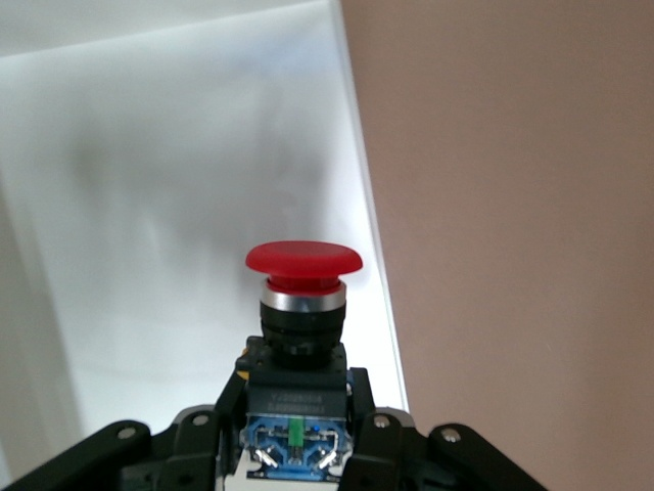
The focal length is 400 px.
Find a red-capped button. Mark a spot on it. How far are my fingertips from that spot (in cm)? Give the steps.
Where the fingertips would meet: pixel (303, 391), depth ≈ 16.4 cm
Red-capped button: pixel (300, 266), depth ≈ 13.1 cm
Forward = object depth − fingertip depth = 13.1 − 16.4 = -3.3 cm
Right of the fingertips ≈ 0.1 cm
Down from the fingertips ≈ -5.3 cm
Distance = √(forward² + right² + down²) = √((-3.3)² + 0.1² + (-5.3)²) = 6.2 cm
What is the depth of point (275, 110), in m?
0.327
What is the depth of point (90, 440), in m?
0.107
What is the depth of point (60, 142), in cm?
31.8
